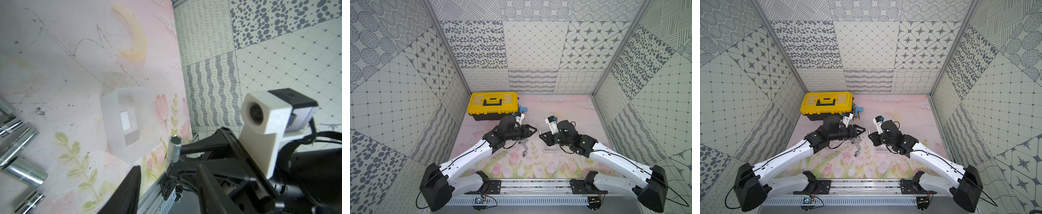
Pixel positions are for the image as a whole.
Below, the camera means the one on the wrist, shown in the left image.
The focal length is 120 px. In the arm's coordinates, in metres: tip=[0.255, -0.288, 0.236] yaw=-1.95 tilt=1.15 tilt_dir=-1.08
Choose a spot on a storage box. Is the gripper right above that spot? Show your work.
Storage box: at (111, 111)
Where the gripper would land: (67, 157)
Error right in the image ≈ 0.042 m
Error up in the image ≈ 0.081 m
Image right, in the arm's axes = (cos(yaw), sin(yaw)) = (cos(-1.95), sin(-1.95)) = (-0.370, -0.929)
Image up, in the arm's axes = (-sin(yaw), cos(yaw)) = (0.929, -0.370)
Move = error right × image right + error up × image up = 0.042 × (-0.370, -0.929) + 0.081 × (0.929, -0.370) = (0.060, -0.069) m
New position = tip + move = (0.255, -0.288) + (0.060, -0.069) = (0.315, -0.357) m
Distance to move = √(0.060² + (-0.069)²) = 0.091 m
Lined up (within 0.02 m)? 0.091 ≥ 0.02, so no
